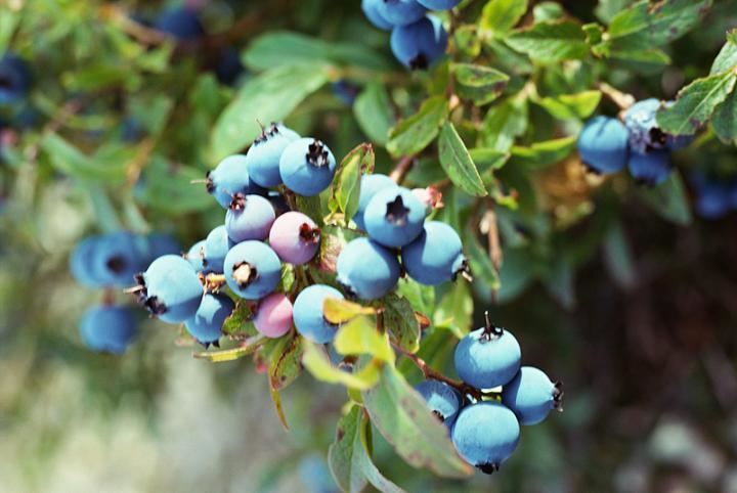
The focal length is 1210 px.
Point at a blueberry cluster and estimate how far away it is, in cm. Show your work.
Pixel: (483, 397)
Opposite edges: (477, 466), (504, 329)
Span in the image = √((504 − 477)² + (466 − 329)²) = 140 px
Actual span ≈ 2.1 cm
Depth = focal length × actual span ÷ span in the image = 1210 × 2.1 ÷ 140 = 18.1 cm
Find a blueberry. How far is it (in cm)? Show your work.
Pixel: (485, 435)
Opposite edges: (481, 469), (490, 401)
Span in the image = √((490 − 481)² + (469 − 401)²) = 69 px
Actual span ≈ 1.0 cm
Depth = focal length × actual span ÷ span in the image = 1210 × 1.0 ÷ 69 = 17.5 cm
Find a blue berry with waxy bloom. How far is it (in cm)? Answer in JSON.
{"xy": [487, 357], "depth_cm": 17.9}
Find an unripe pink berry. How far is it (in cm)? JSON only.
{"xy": [273, 315], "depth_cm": 17.7}
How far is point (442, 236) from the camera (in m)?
0.176
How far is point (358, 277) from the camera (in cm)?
17.1
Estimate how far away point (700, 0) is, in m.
0.209
